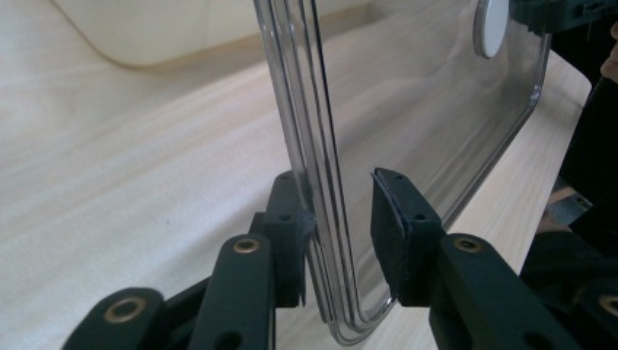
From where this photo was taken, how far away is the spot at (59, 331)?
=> 11.9 centimeters
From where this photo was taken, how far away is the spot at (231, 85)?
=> 21.2 centimeters
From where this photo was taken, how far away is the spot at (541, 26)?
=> 25.3 centimeters
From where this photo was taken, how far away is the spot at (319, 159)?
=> 8.1 centimeters
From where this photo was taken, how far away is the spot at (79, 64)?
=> 17.9 centimeters
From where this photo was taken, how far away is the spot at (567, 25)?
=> 24.0 centimeters
